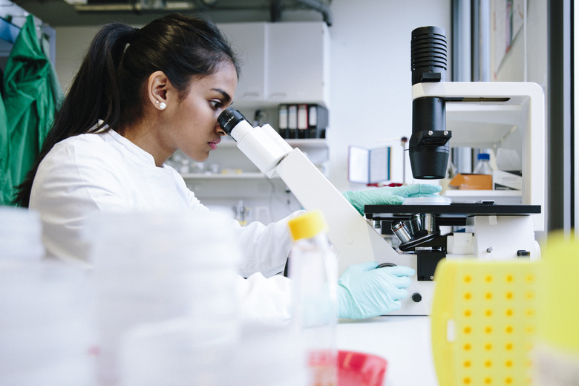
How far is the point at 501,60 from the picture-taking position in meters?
2.82

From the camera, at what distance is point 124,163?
125 centimetres

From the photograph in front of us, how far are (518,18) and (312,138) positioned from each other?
2086 mm

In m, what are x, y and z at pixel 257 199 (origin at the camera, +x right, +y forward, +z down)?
(-0.31, 4.56, 0.06)

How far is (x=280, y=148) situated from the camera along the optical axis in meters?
1.22

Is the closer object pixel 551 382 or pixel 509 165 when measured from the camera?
pixel 551 382

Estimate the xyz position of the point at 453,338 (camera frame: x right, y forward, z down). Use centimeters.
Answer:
(15, 43, 13)

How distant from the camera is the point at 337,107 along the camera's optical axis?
14.9 feet

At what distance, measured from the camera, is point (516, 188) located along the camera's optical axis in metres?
1.72

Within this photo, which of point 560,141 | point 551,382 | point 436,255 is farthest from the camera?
point 560,141

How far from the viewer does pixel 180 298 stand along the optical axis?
368 mm

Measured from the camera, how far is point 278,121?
177 inches

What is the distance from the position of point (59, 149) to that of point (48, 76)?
2.23 m

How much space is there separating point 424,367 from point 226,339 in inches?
17.2

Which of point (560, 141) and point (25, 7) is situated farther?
point (25, 7)

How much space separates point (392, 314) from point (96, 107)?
3.11 feet

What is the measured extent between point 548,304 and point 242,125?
98cm

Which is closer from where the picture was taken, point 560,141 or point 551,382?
point 551,382

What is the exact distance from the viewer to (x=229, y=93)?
135 cm

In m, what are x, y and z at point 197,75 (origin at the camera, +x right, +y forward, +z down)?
(-0.25, 1.30, -0.32)

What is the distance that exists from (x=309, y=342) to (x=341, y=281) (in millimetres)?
583

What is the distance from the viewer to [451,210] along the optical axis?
1042 millimetres

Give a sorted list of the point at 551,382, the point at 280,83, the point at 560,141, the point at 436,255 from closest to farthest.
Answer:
the point at 551,382 → the point at 436,255 → the point at 560,141 → the point at 280,83
